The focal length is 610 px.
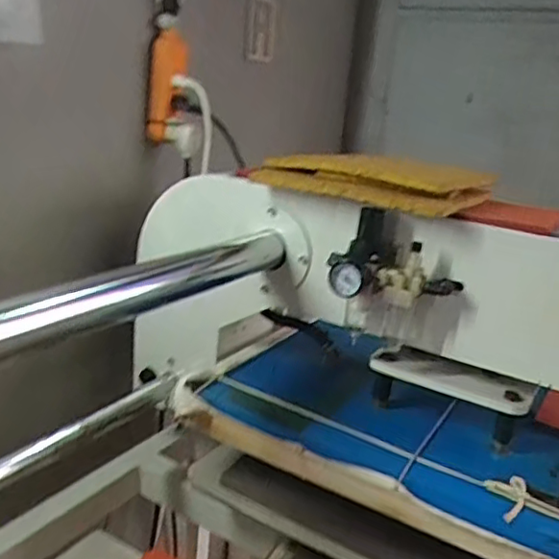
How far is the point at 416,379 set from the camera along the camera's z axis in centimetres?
71.9

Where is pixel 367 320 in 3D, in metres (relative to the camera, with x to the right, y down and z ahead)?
(0.103, 0.048, 0.717)

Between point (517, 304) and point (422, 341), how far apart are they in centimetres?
11.3

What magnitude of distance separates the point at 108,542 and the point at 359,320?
1.256 feet

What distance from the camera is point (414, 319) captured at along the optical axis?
68.9 cm

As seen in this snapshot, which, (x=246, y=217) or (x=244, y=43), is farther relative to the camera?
(x=244, y=43)

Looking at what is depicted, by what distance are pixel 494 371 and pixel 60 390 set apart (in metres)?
0.744

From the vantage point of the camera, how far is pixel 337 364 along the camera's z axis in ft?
2.848

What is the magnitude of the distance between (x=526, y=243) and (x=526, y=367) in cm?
13.6

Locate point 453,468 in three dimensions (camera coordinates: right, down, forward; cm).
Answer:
(18.6, 20.2, 65.2)

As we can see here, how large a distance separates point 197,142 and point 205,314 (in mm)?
312

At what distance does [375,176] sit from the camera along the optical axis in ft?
2.313

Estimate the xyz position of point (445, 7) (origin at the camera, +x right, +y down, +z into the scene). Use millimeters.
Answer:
(421, -691, 1546)

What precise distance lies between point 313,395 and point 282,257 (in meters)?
0.216

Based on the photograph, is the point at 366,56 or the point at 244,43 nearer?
the point at 244,43

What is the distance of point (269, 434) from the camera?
0.711 meters

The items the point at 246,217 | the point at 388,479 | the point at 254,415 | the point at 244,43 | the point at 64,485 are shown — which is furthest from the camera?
the point at 244,43

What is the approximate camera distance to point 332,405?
872 mm

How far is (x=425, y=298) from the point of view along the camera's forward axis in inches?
26.50

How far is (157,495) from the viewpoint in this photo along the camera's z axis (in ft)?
3.285

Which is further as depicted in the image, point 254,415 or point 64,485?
point 64,485

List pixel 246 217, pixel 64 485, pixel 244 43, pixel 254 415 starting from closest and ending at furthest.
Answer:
pixel 254 415 → pixel 246 217 → pixel 64 485 → pixel 244 43

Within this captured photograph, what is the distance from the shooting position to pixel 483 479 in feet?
2.091
